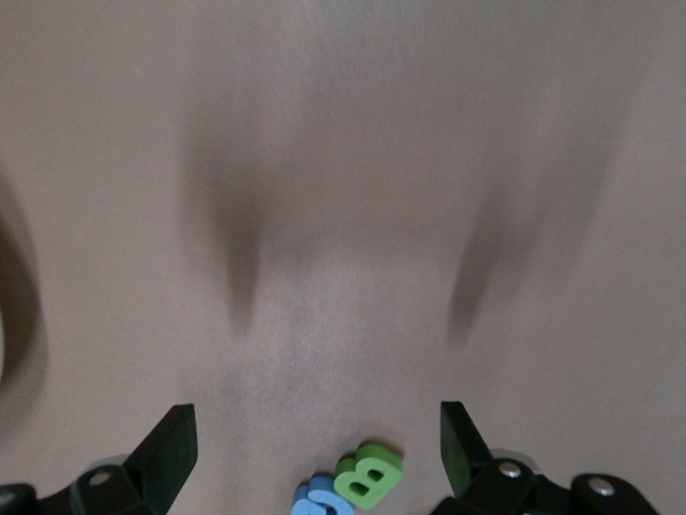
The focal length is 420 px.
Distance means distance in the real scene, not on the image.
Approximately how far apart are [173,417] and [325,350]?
0.216ft

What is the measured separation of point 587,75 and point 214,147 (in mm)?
131

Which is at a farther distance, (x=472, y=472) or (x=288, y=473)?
(x=288, y=473)

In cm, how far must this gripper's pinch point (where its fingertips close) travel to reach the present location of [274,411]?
3.6

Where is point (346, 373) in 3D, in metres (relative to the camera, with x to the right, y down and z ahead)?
(0.001, 0.050, 0.182)

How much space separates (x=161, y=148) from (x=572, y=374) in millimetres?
190

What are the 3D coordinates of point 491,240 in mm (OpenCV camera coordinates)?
(56, -7, 158)

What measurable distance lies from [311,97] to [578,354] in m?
0.148

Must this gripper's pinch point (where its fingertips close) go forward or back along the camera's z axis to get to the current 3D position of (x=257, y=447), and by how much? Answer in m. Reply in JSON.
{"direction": "forward", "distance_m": 0.035}

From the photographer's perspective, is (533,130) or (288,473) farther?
(288,473)

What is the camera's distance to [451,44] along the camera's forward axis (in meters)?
0.136

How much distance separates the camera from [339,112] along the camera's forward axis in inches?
5.73

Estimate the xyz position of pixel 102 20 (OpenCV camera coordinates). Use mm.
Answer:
(-83, -81, 140)

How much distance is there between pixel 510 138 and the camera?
0.145m

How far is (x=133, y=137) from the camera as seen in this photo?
6.00 inches

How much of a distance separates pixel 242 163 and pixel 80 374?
128 mm

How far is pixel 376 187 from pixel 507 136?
0.049m

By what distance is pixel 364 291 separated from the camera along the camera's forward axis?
6.61 inches

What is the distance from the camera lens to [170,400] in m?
0.192

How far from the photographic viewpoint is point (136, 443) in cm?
20.3

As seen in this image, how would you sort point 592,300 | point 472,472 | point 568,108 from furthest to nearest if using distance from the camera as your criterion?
point 592,300 > point 568,108 > point 472,472

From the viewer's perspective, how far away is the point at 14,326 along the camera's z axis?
0.183 metres

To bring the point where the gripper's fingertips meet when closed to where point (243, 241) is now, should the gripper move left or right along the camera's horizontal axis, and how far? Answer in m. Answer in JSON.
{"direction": "left", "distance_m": 0.029}

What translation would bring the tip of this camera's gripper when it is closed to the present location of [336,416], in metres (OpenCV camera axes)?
(0.006, 0.012, 0.026)

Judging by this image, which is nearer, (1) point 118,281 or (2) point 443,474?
(1) point 118,281

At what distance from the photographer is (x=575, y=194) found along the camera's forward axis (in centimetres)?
15.0

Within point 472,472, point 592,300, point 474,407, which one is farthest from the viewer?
point 474,407
